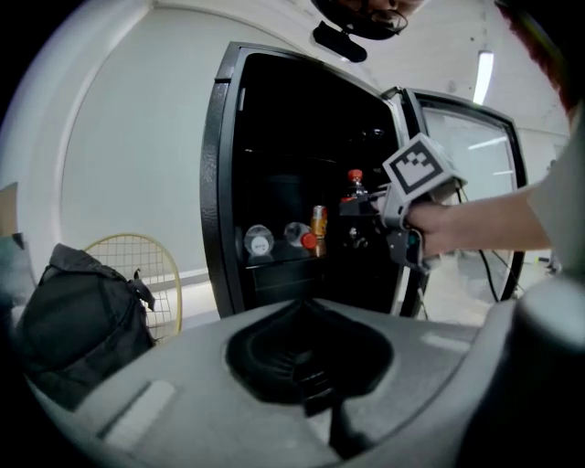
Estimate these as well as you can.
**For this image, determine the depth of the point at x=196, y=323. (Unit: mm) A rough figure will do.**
435 mm

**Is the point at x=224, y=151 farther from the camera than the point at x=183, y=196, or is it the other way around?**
the point at x=183, y=196

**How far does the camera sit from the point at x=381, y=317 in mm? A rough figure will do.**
61 mm

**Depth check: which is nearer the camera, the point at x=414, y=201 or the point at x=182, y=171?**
the point at x=414, y=201

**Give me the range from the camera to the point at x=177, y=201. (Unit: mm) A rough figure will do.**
543 mm

